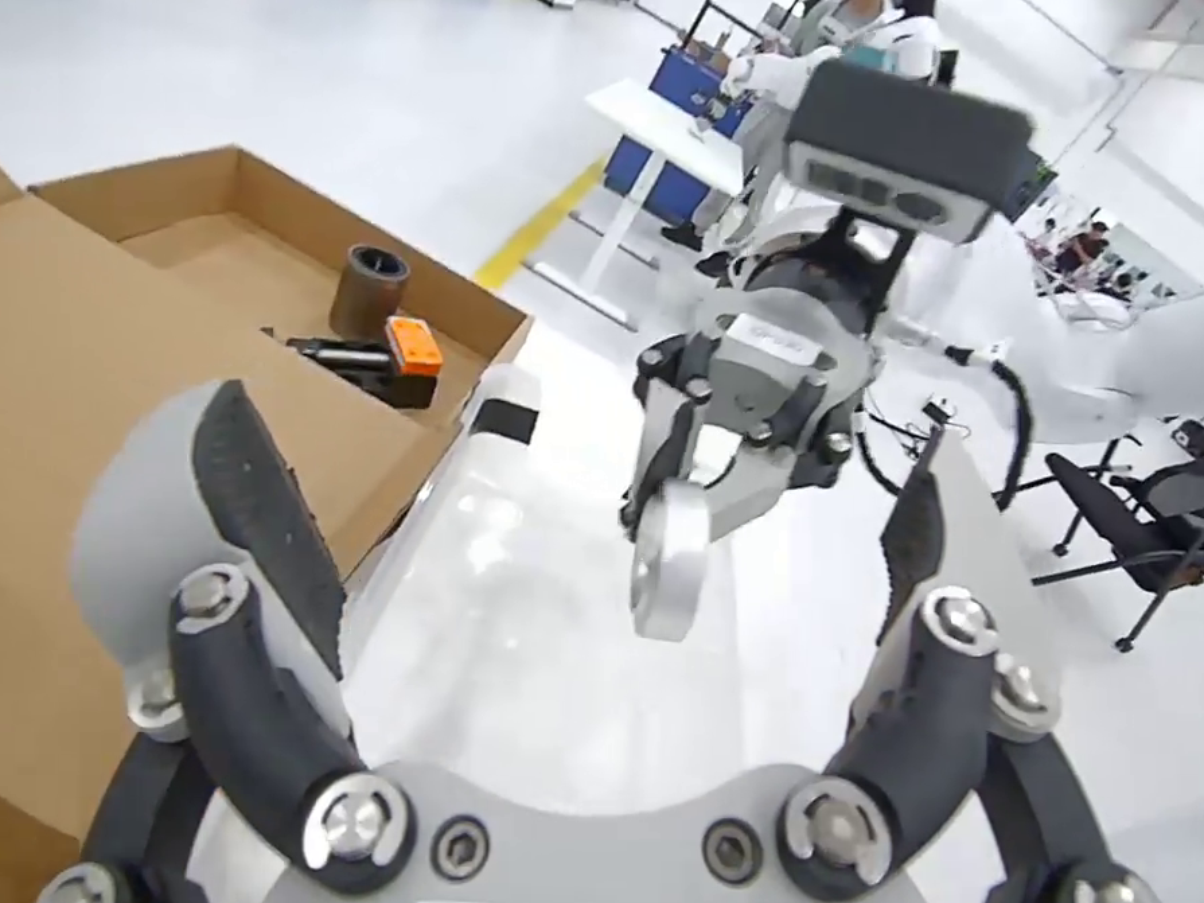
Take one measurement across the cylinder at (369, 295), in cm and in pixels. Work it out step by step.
Physical size ≈ 5.3 cm
Edges: (338, 285), (400, 306)
Apparent size = √((400 − 338)² + (306 − 285)²) = 65 px
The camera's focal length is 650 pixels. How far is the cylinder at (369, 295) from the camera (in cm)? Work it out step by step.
Depth = focal length × physical size ÷ apparent size = 650 × 5.3 ÷ 65 = 53.0 cm
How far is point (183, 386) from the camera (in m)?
0.356
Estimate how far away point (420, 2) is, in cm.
473.7
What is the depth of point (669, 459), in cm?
21.8
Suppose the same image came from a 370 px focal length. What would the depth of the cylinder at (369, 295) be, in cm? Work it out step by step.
Depth = focal length × physical size ÷ apparent size = 370 × 5.3 ÷ 65 = 30.2 cm
